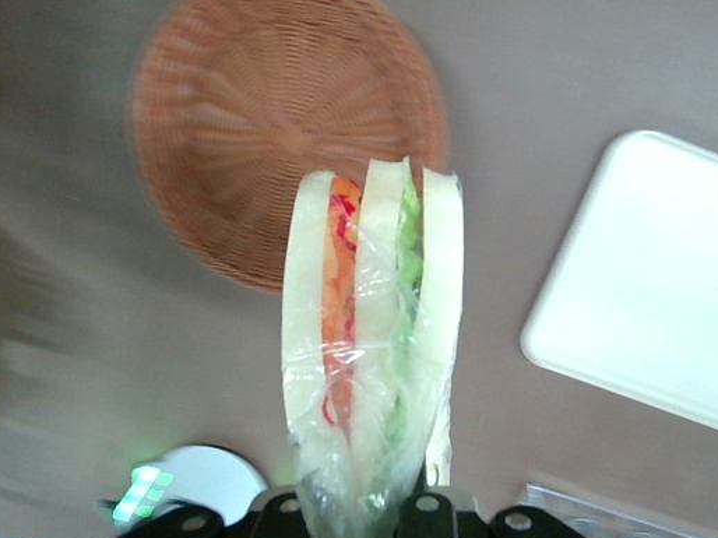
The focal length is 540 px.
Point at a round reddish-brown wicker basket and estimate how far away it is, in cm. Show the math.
Pixel: (280, 76)
Edges: (155, 201), (399, 22)
Apparent size = √((399 - 155)² + (201 - 22)²) = 303 px
Real size ≈ 28.9 cm
Distance = focal length · real size / apparent size = 540 · 28.9 / 303 = 51.5 cm
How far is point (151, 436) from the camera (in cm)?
68.5
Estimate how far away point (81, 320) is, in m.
0.639
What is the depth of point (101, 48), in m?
0.536
